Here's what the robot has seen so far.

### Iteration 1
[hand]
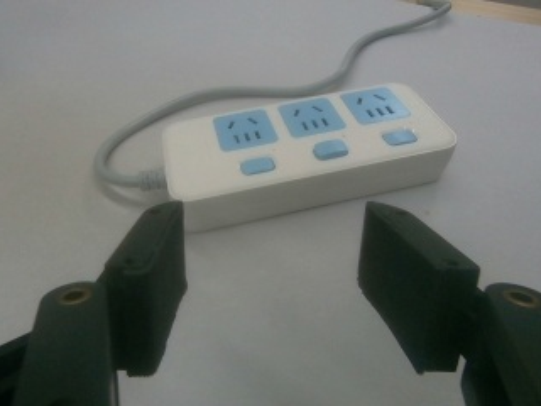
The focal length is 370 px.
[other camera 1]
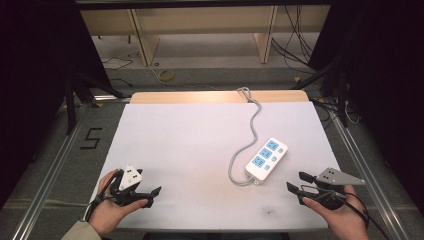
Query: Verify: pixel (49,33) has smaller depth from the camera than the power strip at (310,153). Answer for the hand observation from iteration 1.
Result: No

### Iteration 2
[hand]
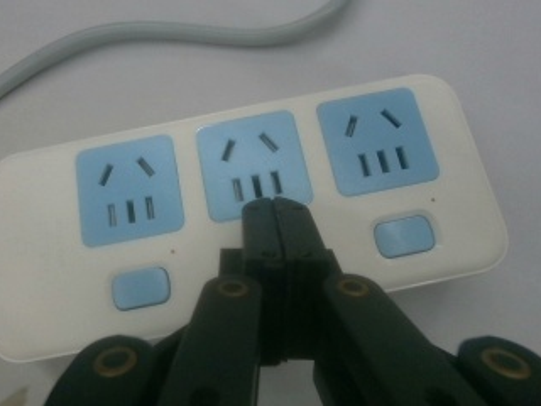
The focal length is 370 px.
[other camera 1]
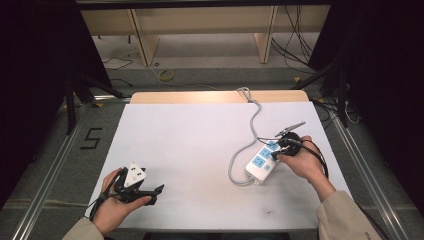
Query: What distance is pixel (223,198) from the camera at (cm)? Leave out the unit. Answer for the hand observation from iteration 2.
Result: 11.8
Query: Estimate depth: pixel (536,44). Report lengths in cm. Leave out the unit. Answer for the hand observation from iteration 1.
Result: 34.4
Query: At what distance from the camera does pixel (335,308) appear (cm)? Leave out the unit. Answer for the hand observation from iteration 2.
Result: 6.8
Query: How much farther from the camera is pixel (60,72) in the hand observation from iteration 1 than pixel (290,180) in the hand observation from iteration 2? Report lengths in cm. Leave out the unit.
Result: 20.6
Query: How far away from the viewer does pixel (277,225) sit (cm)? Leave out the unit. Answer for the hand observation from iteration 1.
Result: 21.2
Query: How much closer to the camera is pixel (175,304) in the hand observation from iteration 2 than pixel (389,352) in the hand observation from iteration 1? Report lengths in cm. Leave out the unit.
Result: 5.7
